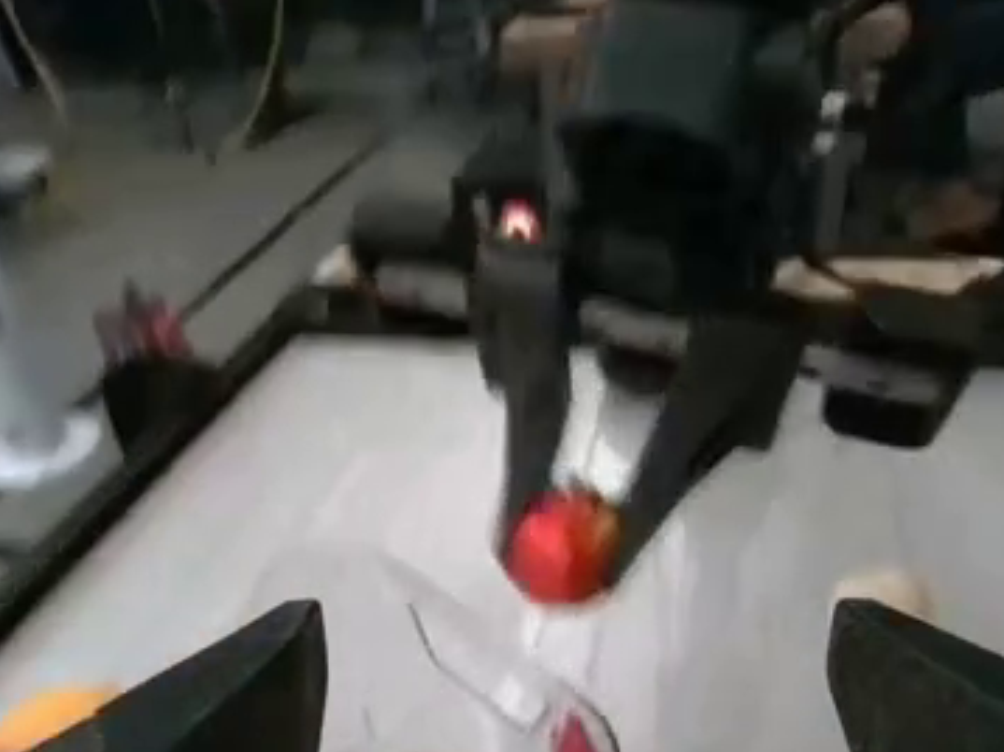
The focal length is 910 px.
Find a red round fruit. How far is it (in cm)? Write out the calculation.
Position in the image: (562, 540)
Opposite edges: (562, 495), (562, 601)
Size in the image = 601 − 495 = 106 px
Physical size ≈ 2.7 cm
Depth = focal length × physical size / size in the image = 910 × 2.7 / 106 = 23.2 cm
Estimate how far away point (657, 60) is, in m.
0.213
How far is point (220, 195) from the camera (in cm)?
387.2
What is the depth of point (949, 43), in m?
2.091
